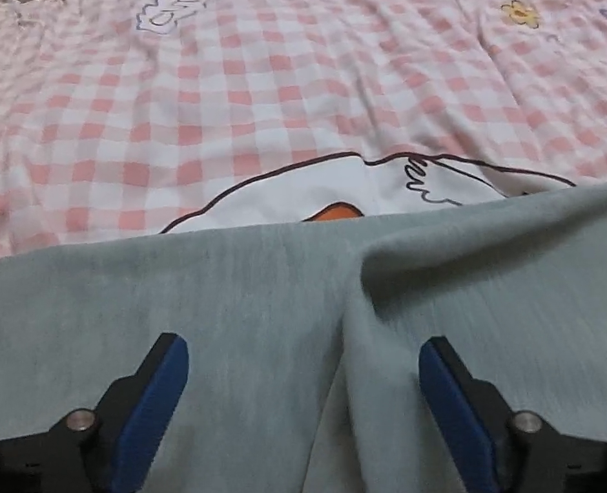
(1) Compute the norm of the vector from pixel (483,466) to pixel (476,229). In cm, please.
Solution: 12.0 centimetres
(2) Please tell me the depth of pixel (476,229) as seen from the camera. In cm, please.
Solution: 16.7 centimetres
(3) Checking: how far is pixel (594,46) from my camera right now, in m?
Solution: 0.373 metres
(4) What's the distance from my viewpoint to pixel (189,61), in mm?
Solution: 291 millimetres
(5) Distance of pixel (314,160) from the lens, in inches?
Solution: 9.8 inches
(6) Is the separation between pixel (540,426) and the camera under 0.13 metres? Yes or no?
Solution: yes
